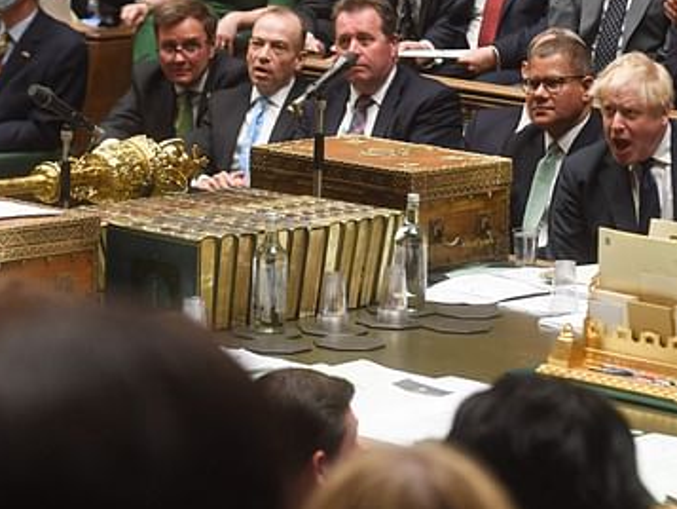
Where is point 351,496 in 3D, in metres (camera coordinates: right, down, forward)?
(0.01, 0.20, 3.31)

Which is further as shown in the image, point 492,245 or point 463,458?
point 492,245

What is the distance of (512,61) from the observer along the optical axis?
13.9m

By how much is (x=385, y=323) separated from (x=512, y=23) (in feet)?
18.5

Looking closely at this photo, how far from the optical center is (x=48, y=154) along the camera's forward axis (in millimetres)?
13579

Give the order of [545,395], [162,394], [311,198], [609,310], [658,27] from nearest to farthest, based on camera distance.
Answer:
[162,394] < [545,395] < [609,310] < [311,198] < [658,27]

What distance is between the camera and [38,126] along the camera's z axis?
13544 mm

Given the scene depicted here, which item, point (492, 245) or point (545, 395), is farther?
point (492, 245)

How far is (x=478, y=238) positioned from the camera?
996cm

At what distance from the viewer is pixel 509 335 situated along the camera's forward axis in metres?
8.45

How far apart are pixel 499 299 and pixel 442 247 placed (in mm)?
693

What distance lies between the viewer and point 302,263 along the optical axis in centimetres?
881

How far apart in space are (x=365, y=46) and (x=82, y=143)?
197 cm

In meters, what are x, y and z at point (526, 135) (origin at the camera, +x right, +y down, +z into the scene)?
(0.55, -0.35, 11.47)

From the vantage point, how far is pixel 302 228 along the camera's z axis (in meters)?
8.78

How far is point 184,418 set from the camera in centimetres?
140

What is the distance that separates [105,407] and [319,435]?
13.8 feet

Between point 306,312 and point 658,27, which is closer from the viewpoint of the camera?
point 306,312

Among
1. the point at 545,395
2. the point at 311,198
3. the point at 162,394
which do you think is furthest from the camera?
the point at 311,198

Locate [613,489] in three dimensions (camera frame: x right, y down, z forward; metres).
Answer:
(0.34, 0.29, 4.77)

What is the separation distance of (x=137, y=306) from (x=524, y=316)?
7.23 metres

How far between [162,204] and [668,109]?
1532 millimetres

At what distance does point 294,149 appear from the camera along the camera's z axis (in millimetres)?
10229
